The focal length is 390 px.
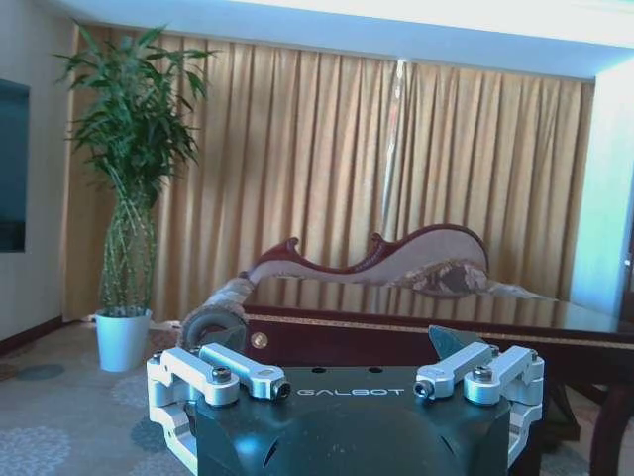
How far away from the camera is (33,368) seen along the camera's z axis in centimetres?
235.4

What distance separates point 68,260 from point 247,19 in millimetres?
2257

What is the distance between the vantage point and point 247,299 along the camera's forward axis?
3.637 feet

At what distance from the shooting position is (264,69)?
10.065 ft

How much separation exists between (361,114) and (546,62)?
1.341 metres

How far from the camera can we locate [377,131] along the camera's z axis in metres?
3.140

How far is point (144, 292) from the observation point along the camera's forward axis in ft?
8.296

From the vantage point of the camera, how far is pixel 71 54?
9.630ft

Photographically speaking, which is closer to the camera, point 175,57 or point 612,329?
point 612,329

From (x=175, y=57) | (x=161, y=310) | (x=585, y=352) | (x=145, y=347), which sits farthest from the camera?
(x=161, y=310)

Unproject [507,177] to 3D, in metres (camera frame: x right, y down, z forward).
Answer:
(1.582, -0.556, 3.242)

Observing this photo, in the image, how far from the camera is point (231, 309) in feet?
5.784

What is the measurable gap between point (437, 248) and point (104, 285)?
214.3 cm

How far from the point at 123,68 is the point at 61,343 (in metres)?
1.930

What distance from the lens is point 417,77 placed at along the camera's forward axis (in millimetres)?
3162

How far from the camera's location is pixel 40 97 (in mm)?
2658

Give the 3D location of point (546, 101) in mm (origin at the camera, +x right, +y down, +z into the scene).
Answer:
(1903, -1185, 3228)

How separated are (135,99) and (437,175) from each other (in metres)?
2.287

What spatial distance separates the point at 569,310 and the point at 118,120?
7.953ft

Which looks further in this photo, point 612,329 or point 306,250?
point 306,250

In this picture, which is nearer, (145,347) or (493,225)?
(145,347)

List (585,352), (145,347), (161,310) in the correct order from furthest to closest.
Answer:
(161,310), (145,347), (585,352)

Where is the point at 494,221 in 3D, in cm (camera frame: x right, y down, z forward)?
(148.2, -18.5, 326.5)
